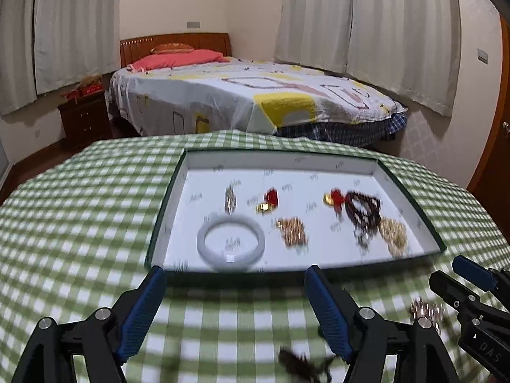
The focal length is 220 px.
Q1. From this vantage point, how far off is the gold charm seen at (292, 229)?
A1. Maybe 23.9 cm.

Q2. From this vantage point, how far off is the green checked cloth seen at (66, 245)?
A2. Maybe 21.3 cm.

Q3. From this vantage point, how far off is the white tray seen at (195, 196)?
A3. Maybe 28.4 cm.

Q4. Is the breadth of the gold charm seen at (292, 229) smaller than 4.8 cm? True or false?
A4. True.

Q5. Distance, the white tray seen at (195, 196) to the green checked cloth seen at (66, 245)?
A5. Best guess: 18.5 cm.

